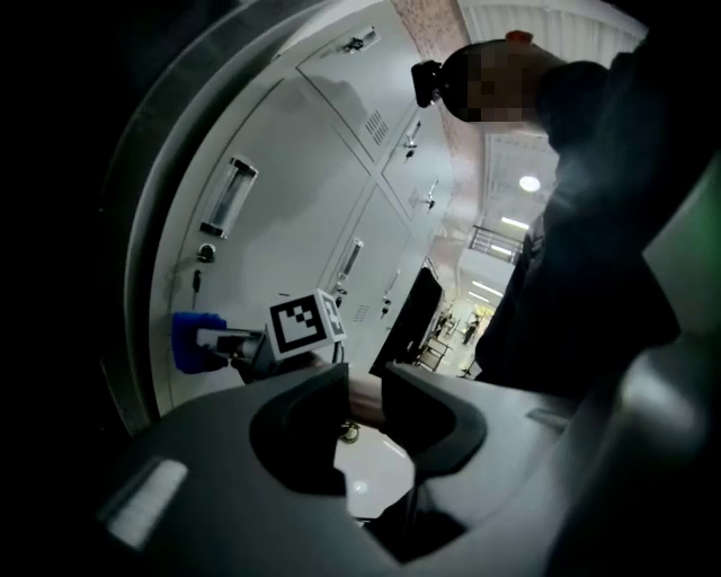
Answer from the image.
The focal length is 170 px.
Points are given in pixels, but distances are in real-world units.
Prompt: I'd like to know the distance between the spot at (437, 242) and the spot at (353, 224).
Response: 80.9 inches

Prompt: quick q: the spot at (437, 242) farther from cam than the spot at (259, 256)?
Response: yes

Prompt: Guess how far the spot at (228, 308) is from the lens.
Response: 9.2 inches

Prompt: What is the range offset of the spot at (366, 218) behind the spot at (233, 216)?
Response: 8.3 inches

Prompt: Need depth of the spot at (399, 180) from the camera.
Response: 17.2 inches

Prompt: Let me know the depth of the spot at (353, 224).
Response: 14.9 inches

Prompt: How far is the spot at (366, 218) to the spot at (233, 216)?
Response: 11.5 inches

